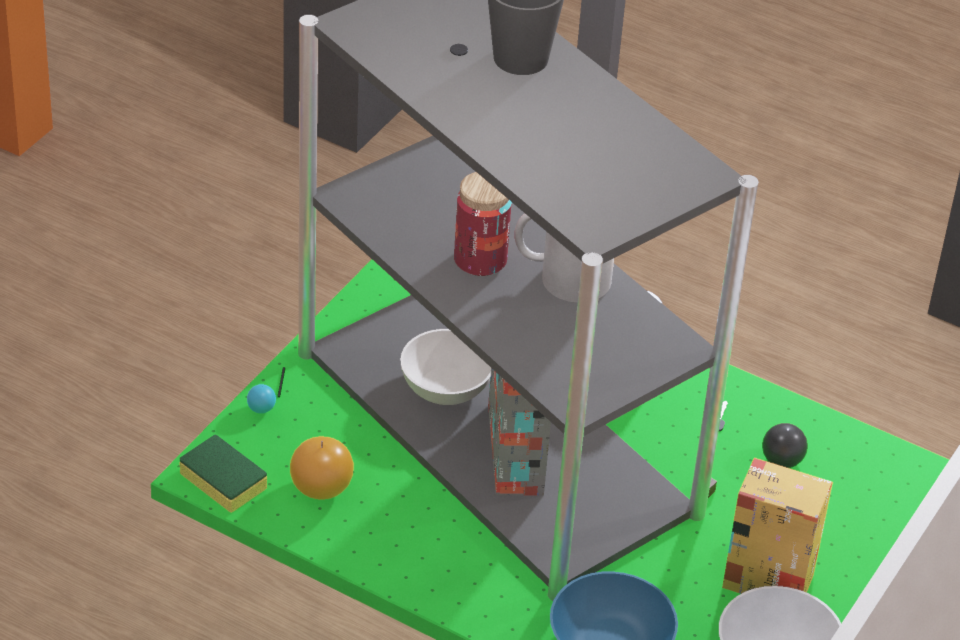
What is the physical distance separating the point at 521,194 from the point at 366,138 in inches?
77.62

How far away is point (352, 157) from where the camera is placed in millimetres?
4708

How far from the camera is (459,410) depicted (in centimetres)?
326.4

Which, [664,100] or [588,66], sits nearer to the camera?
[588,66]

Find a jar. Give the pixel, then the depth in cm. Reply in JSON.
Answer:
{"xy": [481, 227], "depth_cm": 300.7}

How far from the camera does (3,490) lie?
406.3 centimetres

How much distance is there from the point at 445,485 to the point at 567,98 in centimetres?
54.6

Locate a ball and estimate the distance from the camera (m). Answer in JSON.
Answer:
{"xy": [785, 445], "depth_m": 3.199}

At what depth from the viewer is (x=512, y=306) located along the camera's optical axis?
302.9 centimetres

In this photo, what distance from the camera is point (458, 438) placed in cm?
322.7

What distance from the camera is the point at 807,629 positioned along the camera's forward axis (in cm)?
302.8

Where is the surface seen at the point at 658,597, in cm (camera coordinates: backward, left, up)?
(-302.7, -20.8, -32.3)

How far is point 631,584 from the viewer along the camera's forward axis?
3043 mm

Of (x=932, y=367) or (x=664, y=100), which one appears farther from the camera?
(x=664, y=100)

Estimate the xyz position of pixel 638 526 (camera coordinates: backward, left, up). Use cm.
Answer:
(-313.3, -19.1, -24.9)

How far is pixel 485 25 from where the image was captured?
2998 mm

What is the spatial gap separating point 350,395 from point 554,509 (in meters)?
0.322

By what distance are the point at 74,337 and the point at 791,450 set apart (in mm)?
1550

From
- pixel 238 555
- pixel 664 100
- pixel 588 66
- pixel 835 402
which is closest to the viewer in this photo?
pixel 588 66
